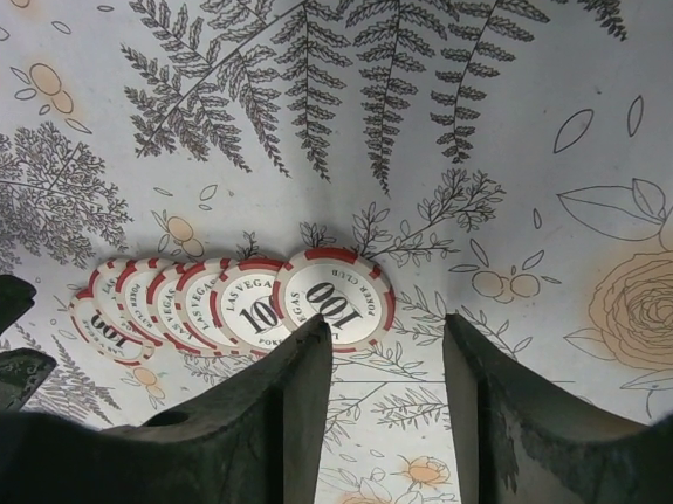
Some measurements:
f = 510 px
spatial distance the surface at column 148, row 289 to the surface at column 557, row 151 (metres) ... 0.15
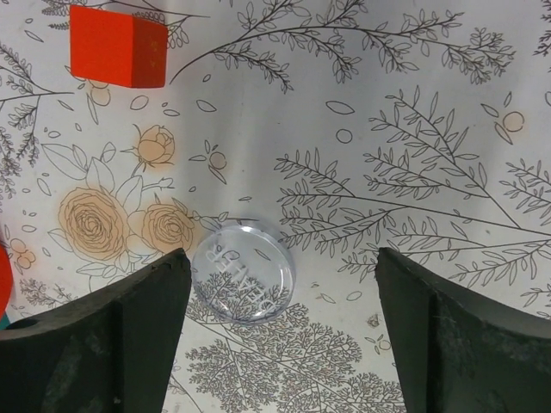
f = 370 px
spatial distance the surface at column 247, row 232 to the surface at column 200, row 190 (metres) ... 0.03
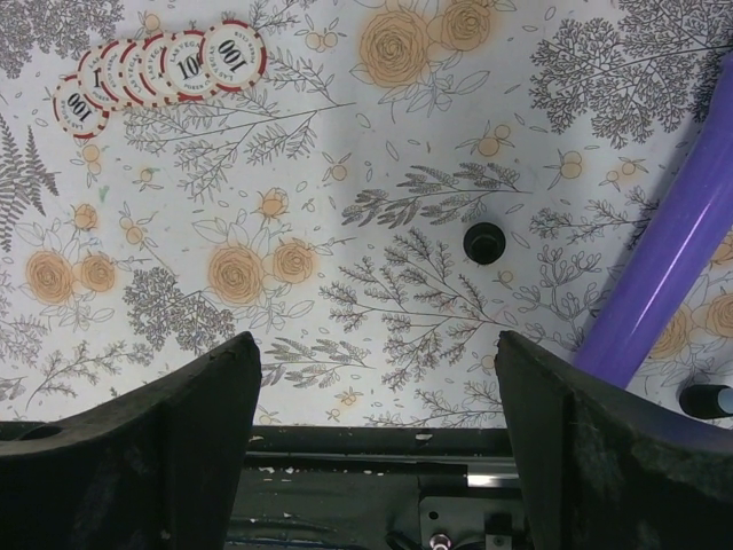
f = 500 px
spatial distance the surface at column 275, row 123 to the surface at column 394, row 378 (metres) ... 0.18
